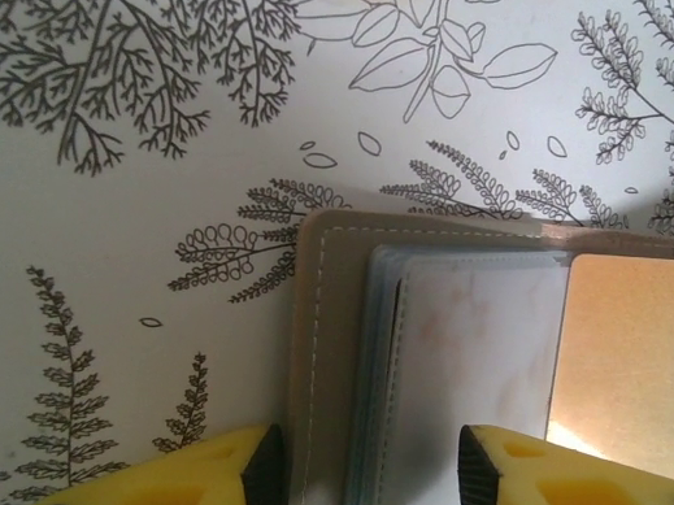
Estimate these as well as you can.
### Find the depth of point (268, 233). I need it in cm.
9

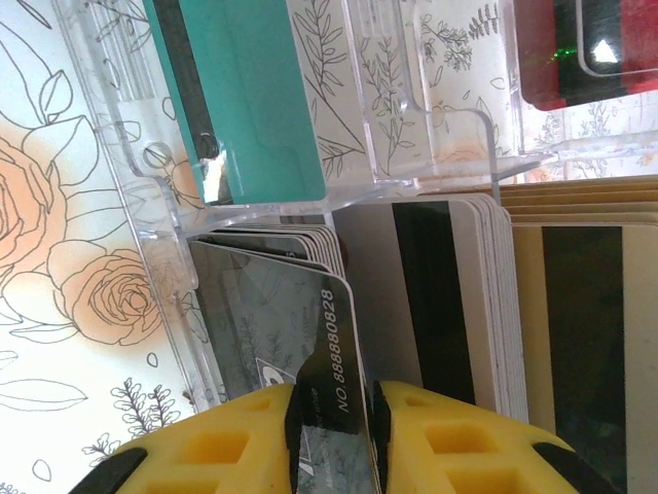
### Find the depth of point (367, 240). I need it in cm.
9

